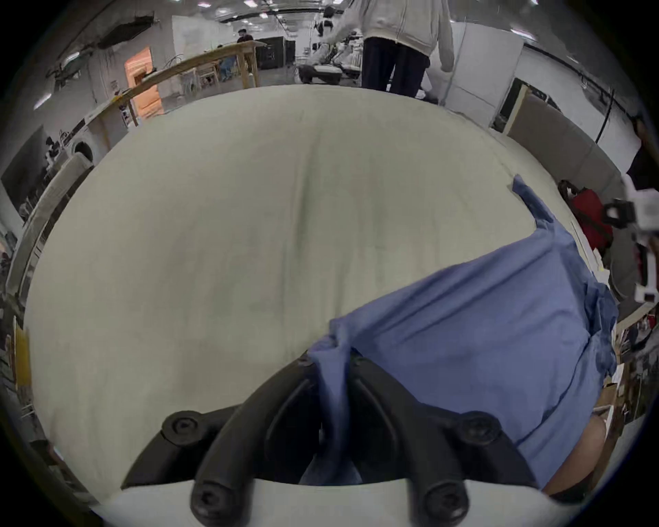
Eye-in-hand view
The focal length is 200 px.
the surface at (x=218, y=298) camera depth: 11.7 centimetres.
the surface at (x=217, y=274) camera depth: 12.5 centimetres.
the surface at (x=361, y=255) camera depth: 14.0 centimetres.
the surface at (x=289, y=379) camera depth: 7.4 centimetres.
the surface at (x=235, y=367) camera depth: 9.6 centimetres.
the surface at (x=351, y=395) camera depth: 7.8 centimetres.
